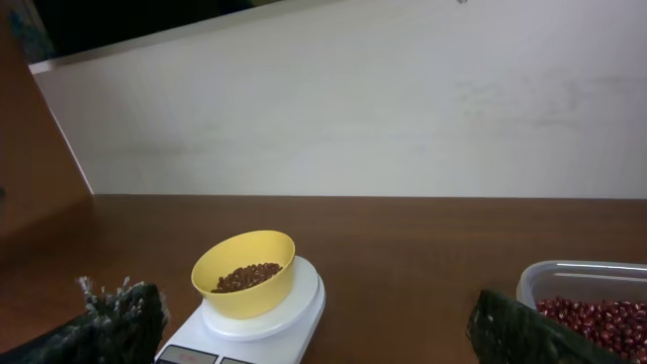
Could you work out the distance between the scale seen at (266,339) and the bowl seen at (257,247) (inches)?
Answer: Approximately 4.8 inches
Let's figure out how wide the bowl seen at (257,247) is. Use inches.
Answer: Approximately 4.3 inches
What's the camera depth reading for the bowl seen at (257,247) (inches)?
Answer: Approximately 16.9 inches
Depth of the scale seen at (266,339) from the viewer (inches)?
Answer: Approximately 13.4 inches
